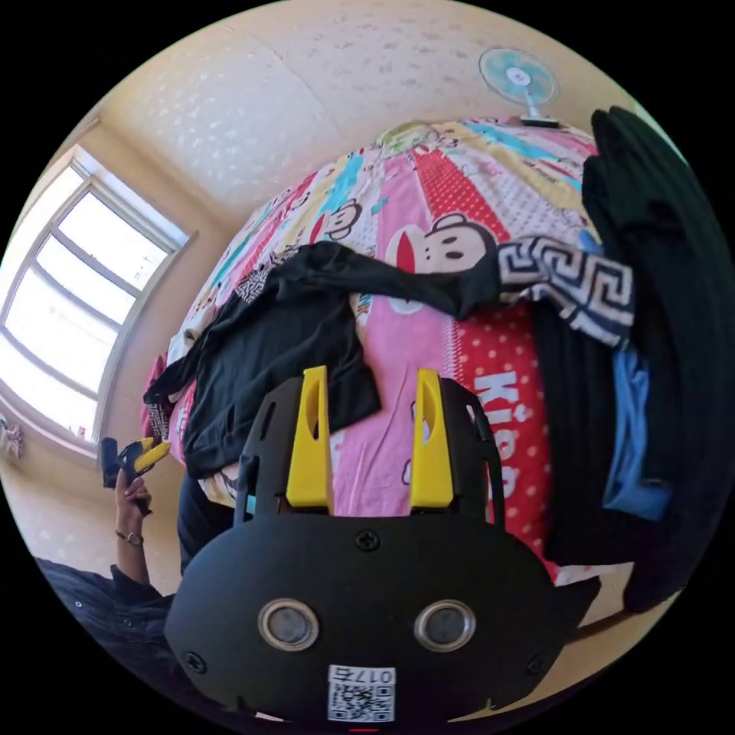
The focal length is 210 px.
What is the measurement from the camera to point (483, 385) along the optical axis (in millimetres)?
171

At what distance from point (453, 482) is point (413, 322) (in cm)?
19.9

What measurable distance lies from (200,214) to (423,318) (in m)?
2.06

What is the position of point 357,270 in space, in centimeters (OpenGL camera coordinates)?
(-1.3, 14.8, -28.7)

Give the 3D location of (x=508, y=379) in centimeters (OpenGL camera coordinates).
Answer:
(12.3, -0.4, -16.2)

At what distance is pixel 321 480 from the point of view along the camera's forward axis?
6.4 cm

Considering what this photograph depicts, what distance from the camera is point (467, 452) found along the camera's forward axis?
0.07 metres

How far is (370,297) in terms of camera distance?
28.2cm

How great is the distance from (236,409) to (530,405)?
0.36m

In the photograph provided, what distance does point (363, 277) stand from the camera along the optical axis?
0.28 meters

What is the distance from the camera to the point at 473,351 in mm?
188

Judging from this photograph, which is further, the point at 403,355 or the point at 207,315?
the point at 207,315

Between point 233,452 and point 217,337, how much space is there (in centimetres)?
30.0

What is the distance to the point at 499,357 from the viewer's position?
17.4 cm

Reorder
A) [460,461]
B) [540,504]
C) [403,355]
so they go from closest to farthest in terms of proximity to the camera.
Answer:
1. [460,461]
2. [540,504]
3. [403,355]

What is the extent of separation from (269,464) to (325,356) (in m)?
0.20

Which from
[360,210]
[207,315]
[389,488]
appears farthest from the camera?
[207,315]

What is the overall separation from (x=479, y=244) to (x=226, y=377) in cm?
48.0

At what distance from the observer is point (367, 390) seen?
0.721 ft

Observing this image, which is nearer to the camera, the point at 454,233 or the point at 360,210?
the point at 454,233

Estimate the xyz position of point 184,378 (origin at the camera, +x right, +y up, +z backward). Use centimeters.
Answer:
(-50.9, -1.2, -47.5)

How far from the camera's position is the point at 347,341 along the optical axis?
0.26m

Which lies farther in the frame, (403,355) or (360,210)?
(360,210)
